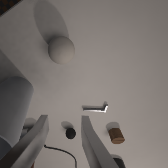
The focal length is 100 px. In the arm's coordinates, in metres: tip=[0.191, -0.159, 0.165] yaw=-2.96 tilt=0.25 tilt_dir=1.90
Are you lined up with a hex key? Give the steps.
Hex key: at (96, 109)
Where the gripper would land: (67, 81)
Gap right in the picture ≈ 0.068 m
Gap up in the picture ≈ -0.073 m
Picture right, in the arm's axes = (cos(yaw), sin(yaw)) = (cos(-2.96), sin(-2.96)) = (-0.984, -0.181)
Picture up, in the arm's axes = (-sin(yaw), cos(yaw)) = (0.181, -0.984)
Move = gap right * picture right + gap up * picture up = 0.068 * (-0.984, -0.181) + (-0.073) * (0.181, -0.984) = (-0.080, 0.060) m
New position = tip + move = (0.191, -0.159) + (-0.080, 0.060) = (0.111, -0.099) m
Length of the move = sqrt((-0.080)^2 + 0.060^2) = 0.100 m
Lined up (within 0.02 m)? 0.100 >= 0.02, so no
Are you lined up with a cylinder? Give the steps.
Cylinder: at (116, 136)
Where the gripper would land: (67, 81)
Gap right in the picture ≈ 0.125 m
Gap up in the picture ≈ -0.153 m
Picture right, in the arm's axes = (cos(yaw), sin(yaw)) = (cos(-2.96), sin(-2.96)) = (-0.984, -0.181)
Picture up, in the arm's axes = (-sin(yaw), cos(yaw)) = (0.181, -0.984)
Move = gap right * picture right + gap up * picture up = 0.125 * (-0.984, -0.181) + (-0.153) * (0.181, -0.984) = (-0.151, 0.128) m
New position = tip + move = (0.191, -0.159) + (-0.151, 0.128) = (0.040, -0.031) m
Length of the move = sqrt((-0.151)^2 + 0.128^2) = 0.198 m
Lined up (within 0.02 m)? 0.198 >= 0.02, so no
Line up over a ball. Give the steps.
Ball: at (61, 50)
Where the gripper would land: (67, 81)
Gap right in the picture ≈ -0.004 m
Gap up in the picture ≈ 0.071 m
Picture right, in the arm's axes = (cos(yaw), sin(yaw)) = (cos(-2.96), sin(-2.96)) = (-0.984, -0.181)
Picture up, in the arm's axes = (-sin(yaw), cos(yaw)) = (0.181, -0.984)
Move = gap right * picture right + gap up * picture up = -0.004 * (-0.984, -0.181) + 0.071 * (0.181, -0.984) = (0.017, -0.069) m
New position = tip + move = (0.191, -0.159) + (0.017, -0.069) = (0.208, -0.228) m
Length of the move = sqrt(0.017^2 + (-0.069)^2) = 0.071 m
Lined up before the move (within 0.02 m)? 0.071 >= 0.02, so no
